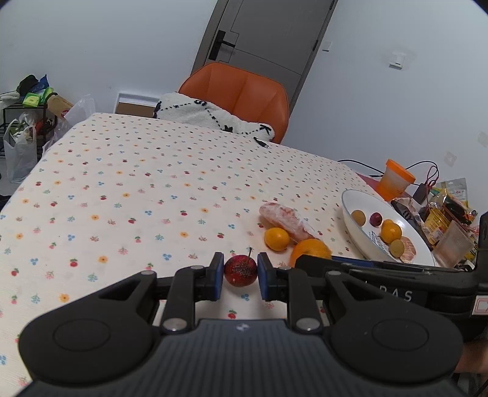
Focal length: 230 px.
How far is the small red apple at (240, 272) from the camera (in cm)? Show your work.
Real size: about 2.2 cm
Edges: (240, 254), (240, 287)
Size in pixels = 287 - 254 = 33 px
Depth = focal length * real size / size in pixels = 230 * 2.2 / 33 = 15.3 cm
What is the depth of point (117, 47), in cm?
110.3
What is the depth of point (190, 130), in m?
0.446
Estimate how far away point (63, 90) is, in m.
1.112
